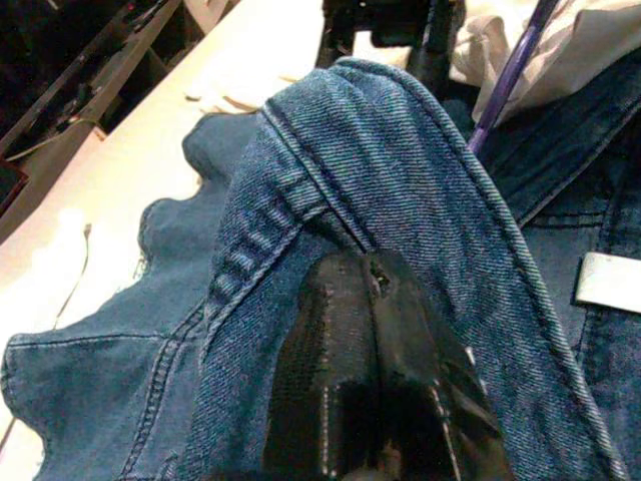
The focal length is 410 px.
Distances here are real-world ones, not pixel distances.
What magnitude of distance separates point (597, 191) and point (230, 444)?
17.8 centimetres

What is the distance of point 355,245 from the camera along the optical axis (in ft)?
0.33

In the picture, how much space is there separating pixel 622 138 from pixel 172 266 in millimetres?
269

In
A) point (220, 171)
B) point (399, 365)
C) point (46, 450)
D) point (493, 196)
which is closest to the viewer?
point (399, 365)

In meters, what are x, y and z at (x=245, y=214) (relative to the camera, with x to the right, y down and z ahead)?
(-0.020, -0.007, 0.101)

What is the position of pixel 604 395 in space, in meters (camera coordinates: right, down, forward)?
(0.093, 0.052, 0.138)

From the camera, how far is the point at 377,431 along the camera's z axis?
0.06 metres

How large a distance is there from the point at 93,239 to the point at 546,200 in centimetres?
41.9

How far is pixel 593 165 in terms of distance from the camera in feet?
0.60

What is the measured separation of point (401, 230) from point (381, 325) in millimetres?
36

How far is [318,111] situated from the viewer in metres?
0.10

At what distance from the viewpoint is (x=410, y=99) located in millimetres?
96

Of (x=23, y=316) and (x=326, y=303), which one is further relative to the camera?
(x=23, y=316)

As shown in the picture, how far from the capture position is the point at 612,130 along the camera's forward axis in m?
0.18

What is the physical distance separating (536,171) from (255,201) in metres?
0.15

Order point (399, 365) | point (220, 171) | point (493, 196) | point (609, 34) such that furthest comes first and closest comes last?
1. point (220, 171)
2. point (609, 34)
3. point (493, 196)
4. point (399, 365)

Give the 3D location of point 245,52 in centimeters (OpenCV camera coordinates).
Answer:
(-10.1, -23.6, 50.6)

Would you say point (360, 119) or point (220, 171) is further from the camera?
point (220, 171)

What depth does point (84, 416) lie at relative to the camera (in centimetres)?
22.5

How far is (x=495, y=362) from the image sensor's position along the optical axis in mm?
95

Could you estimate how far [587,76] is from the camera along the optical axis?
7.32 inches

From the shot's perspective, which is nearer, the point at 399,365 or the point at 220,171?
the point at 399,365
